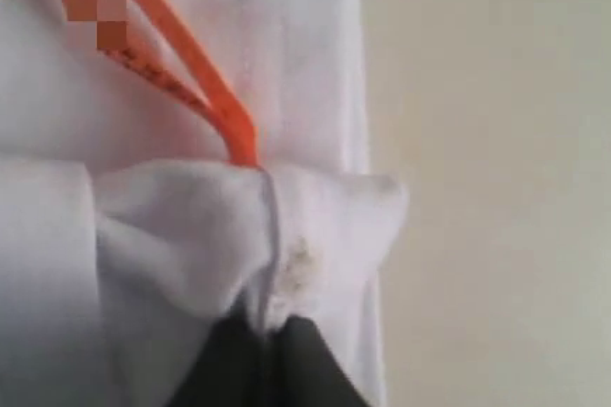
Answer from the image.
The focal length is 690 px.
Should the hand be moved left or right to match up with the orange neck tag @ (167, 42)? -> The answer is left.
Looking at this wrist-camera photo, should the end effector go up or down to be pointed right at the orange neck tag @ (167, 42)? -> Up, in the image.
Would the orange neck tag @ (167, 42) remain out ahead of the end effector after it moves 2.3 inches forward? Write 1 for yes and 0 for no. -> 0
